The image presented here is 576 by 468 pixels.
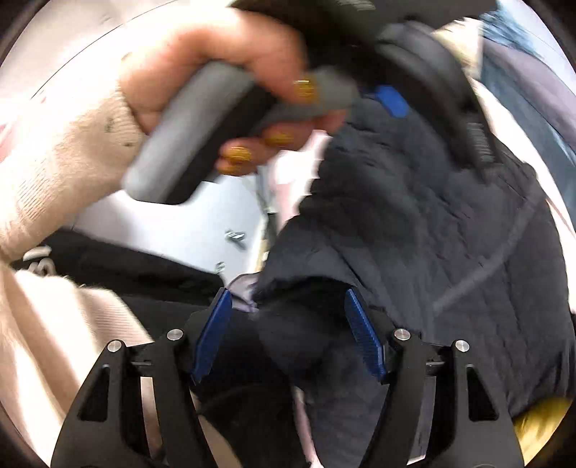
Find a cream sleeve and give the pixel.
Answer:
[54,162]

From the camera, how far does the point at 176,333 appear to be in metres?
0.07

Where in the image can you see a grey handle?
(194, 144)

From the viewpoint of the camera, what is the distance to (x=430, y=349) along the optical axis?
0.217ft

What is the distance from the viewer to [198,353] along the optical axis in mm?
68

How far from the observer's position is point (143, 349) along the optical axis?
0.07m

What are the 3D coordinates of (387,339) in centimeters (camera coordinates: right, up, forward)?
(4.0, -3.9, 7.2)

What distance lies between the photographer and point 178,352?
0.07 m

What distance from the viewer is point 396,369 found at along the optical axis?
60mm

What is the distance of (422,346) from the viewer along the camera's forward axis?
0.216 feet

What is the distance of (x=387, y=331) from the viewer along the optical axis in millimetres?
75

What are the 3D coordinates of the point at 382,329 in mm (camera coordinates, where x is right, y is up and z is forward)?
(39, -36, 76)
